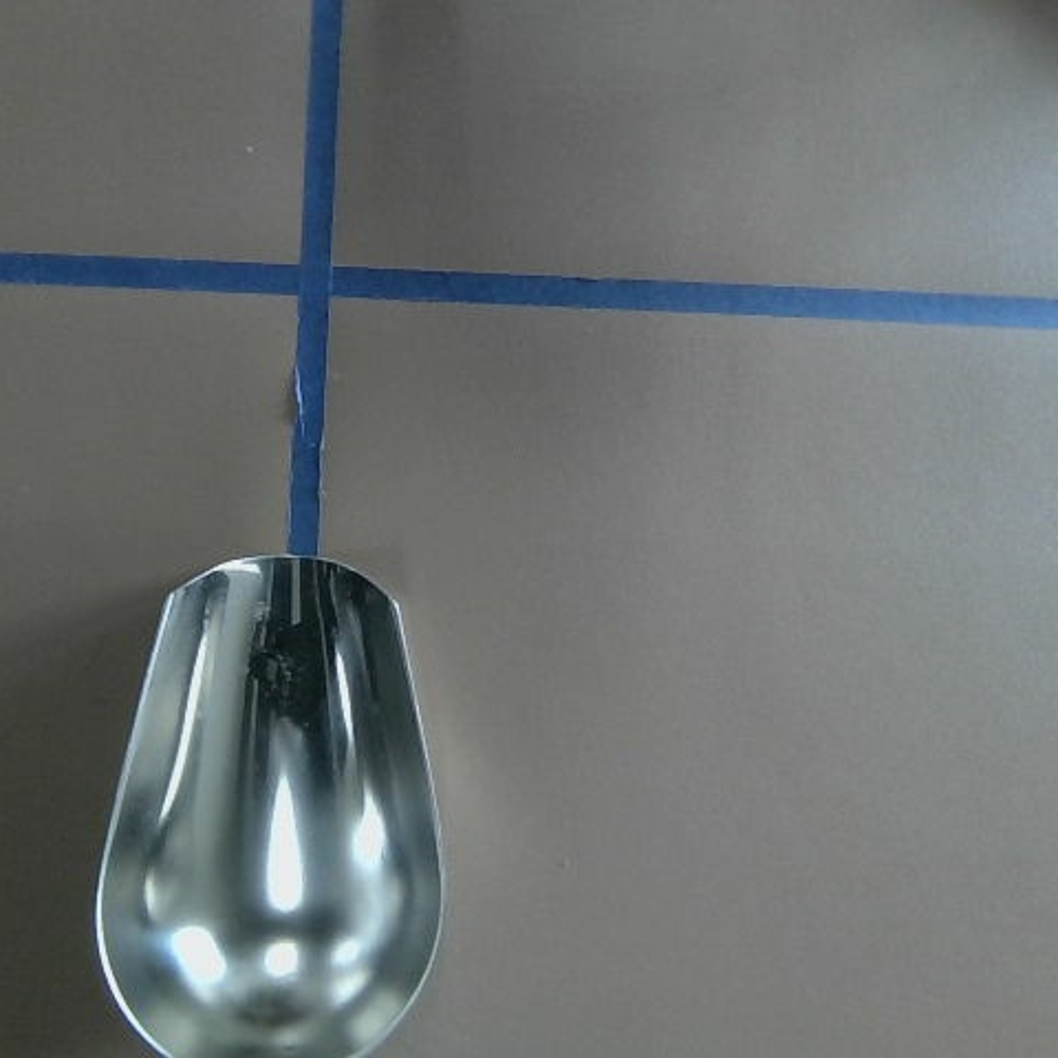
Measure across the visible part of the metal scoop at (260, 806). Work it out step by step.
Physical size ≈ 9.3 cm
Edges: (115, 806), (433, 806)
Apparent size = 433 − 115 = 318 px
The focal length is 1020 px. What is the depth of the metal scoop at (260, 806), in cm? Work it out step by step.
Depth = focal length × physical size / apparent size = 1020 × 9.3 / 318 = 29.8 cm
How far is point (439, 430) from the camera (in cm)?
33.1
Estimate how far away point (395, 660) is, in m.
0.32
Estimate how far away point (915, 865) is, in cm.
33.4
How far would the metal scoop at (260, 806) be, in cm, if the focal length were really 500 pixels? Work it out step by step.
Depth = focal length × physical size / apparent size = 500 × 9.3 / 318 = 14.6 cm
